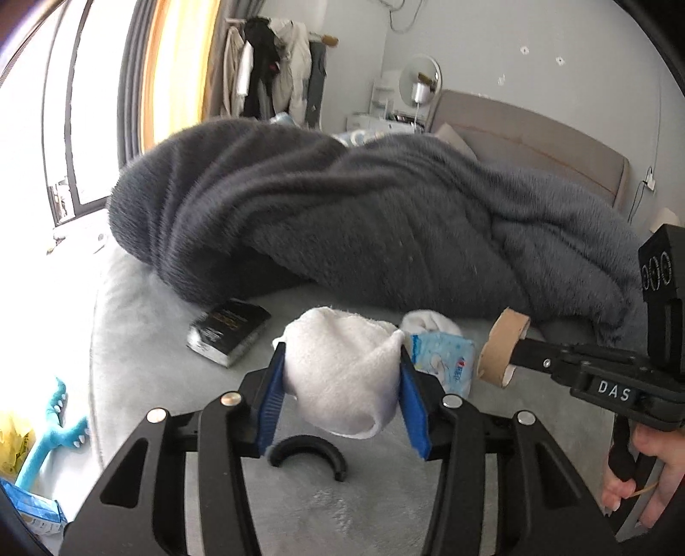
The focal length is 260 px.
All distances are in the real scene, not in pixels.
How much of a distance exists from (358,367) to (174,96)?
1.905 meters

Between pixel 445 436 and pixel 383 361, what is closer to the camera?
pixel 445 436

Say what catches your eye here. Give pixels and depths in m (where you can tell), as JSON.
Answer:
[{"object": "bed", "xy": [141, 325], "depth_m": 0.221}, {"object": "book", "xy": [228, 332], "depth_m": 0.215}, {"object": "white wad", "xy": [343, 372], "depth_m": 0.091}, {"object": "tissue pack", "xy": [441, 364], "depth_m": 0.198}, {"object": "black half ring", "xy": [310, 442]}]

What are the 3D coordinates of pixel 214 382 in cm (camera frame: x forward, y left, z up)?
(18.9, 10.4, -8.1)

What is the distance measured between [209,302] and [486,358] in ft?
0.827

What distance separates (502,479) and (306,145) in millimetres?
375

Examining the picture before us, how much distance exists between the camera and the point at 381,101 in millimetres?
2054

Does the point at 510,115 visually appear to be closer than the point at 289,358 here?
No

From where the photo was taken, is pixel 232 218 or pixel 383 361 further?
pixel 232 218

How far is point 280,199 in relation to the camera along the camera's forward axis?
21.8 cm

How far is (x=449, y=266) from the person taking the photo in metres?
0.281

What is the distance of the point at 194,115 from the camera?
1.283 metres

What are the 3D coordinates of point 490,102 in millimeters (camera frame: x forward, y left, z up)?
(1380, -1126, 1364)

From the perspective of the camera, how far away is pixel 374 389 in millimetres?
88

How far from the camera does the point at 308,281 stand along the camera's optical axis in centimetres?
32.8

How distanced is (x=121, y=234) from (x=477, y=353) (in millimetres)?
453

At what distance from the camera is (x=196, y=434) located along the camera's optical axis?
6.3cm

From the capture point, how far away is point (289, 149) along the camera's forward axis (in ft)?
0.977
